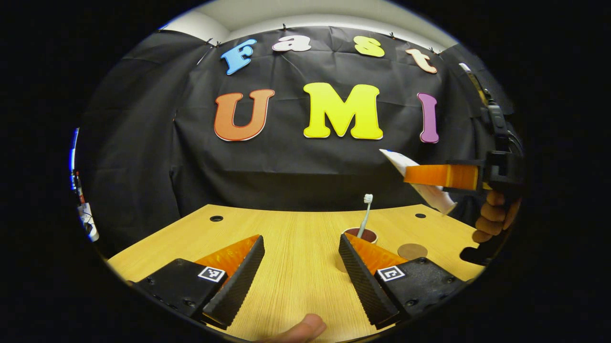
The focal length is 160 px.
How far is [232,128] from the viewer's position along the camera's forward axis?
23.45 inches

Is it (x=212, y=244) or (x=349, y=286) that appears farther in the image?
(x=212, y=244)

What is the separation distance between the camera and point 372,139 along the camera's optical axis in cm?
59.0

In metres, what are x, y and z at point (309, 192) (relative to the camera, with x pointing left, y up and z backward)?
(-0.024, -0.082, -0.626)

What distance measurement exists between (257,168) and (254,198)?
0.15 metres

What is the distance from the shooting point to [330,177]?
2.002ft

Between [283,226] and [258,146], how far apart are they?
0.38 m

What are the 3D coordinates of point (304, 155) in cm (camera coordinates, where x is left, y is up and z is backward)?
(-0.4, 9.0, -60.8)

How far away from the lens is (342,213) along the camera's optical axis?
0.59 metres

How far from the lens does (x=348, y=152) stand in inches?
23.54

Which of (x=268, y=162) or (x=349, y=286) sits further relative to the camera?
(x=268, y=162)

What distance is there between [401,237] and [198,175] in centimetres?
86.3

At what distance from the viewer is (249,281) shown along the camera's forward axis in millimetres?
85

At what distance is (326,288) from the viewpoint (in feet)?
0.66

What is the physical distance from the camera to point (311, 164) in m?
0.61

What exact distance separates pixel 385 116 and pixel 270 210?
2.314 ft

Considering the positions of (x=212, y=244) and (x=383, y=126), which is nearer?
(x=212, y=244)
